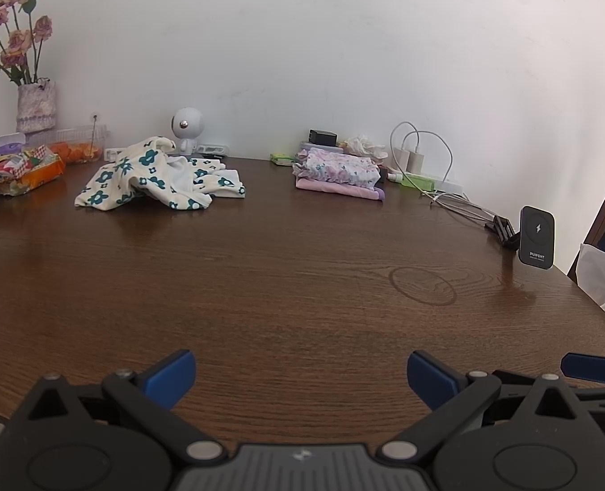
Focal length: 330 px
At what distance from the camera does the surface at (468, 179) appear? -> approximately 88.4 centimetres
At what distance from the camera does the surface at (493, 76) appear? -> approximately 75.7 centimetres
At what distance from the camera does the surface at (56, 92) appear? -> approximately 72.5 centimetres
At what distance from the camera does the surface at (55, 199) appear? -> approximately 44.4 centimetres
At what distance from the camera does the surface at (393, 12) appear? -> approximately 69.7 centimetres
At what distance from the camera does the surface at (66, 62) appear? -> approximately 69.3 centimetres
